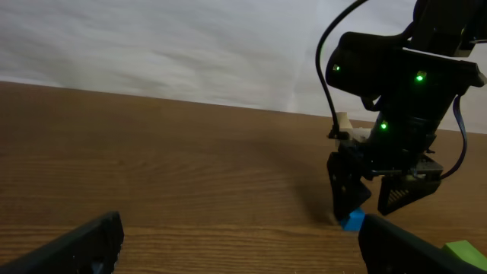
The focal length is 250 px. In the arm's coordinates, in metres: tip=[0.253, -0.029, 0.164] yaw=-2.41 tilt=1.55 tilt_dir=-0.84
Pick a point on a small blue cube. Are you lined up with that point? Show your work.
Small blue cube: pixel (351, 224)
Where the gripper would land, going straight down: below the image
Gap right in the image ≈ 0.172 m
Gap up in the image ≈ 0.181 m
Image right, in the arm's axes = (cos(yaw), sin(yaw)) = (cos(-2.41), sin(-2.41)) = (-0.744, -0.668)
Image up, in the arm's axes = (-sin(yaw), cos(yaw)) = (0.668, -0.744)
Move = gap right × image right + gap up × image up = 0.172 × (-0.744, -0.668) + 0.181 × (0.668, -0.744) = (-0.007, -0.250) m
Target = tip + move = (0.253, -0.029) + (-0.007, -0.250) = (0.246, -0.279) m
Distance to move = √((-0.007)² + (-0.250)²) = 0.250 m
Lined up (within 0.02 m)? 0.250 ≥ 0.02, so no
